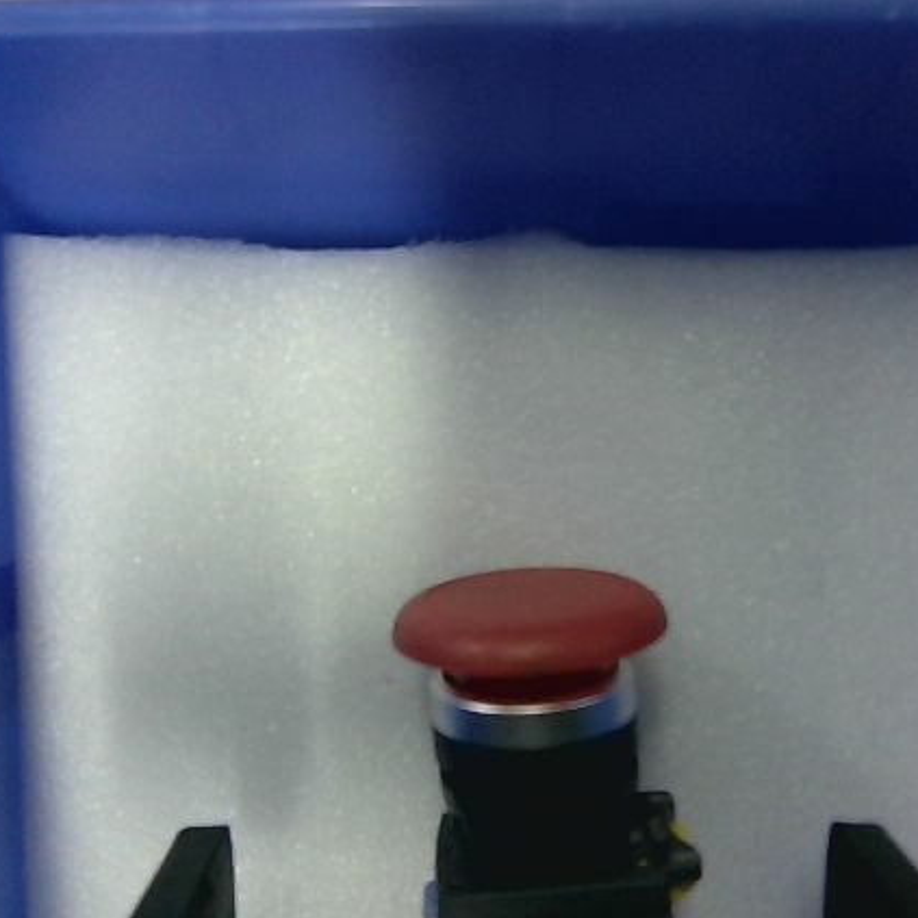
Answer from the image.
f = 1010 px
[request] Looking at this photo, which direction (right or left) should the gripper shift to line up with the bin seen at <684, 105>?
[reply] right
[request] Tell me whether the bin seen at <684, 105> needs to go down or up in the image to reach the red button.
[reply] down
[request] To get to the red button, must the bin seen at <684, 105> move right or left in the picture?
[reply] left
